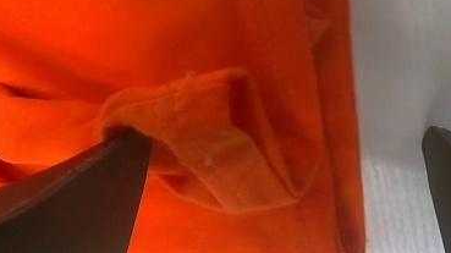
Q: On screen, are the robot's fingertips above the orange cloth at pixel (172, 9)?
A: no
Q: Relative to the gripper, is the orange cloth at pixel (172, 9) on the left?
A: yes
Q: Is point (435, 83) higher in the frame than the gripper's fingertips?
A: yes
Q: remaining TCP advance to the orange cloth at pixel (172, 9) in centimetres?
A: 2.1
